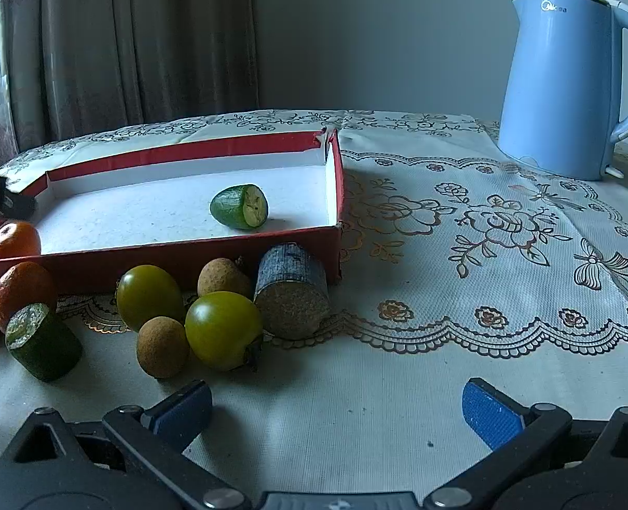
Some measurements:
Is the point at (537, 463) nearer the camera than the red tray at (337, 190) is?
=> Yes.
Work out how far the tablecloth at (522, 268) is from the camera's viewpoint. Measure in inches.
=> ~8.8 in.
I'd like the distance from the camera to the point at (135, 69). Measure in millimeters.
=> ~853 mm.
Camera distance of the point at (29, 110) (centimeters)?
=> ~65.4 cm.
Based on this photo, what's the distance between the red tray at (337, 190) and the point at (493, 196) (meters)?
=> ~0.164 m.
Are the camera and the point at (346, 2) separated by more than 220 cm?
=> No.
